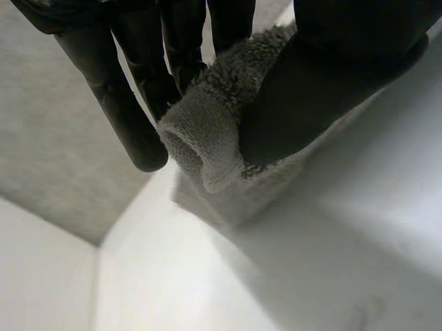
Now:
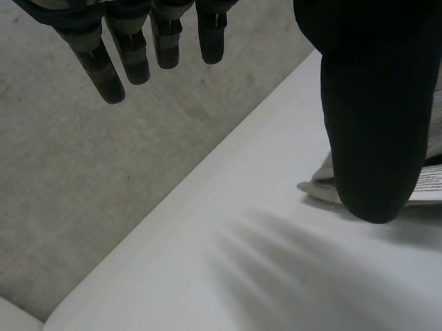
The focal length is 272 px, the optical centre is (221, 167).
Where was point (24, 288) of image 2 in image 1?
[74, 218]
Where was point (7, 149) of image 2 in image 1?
[30, 79]
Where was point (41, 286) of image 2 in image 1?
[89, 216]
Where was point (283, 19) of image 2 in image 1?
out of view
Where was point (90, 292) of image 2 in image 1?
[140, 212]
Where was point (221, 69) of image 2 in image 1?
out of view
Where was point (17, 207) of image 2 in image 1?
[52, 140]
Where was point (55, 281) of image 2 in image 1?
[101, 210]
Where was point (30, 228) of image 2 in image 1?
[68, 160]
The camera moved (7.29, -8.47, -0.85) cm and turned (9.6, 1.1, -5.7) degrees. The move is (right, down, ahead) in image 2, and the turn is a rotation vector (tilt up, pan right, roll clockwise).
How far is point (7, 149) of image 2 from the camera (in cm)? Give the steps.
Same point in image 1: (30, 79)
Lens distortion: small
With the camera's turn undone = (30, 79) rotated by (-9.6, -1.1, 5.7) degrees = (38, 108)
Shift in y = 108 - 149 = -41 px
Pixels from centre = 108 - 167 = -59 px
Depth = (focal length * move down - pixels from centre * move ahead) / shift = (272 * (-8.47) - (-59) * (-0.85)) / (-41) = (-2303.84 - 50.15) / (-41) = -2353.99 / (-41) = 57.4 cm
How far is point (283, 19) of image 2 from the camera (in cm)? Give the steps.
Same point in image 1: out of view, so can't triangulate
Estimated depth ≈ 79.0 cm
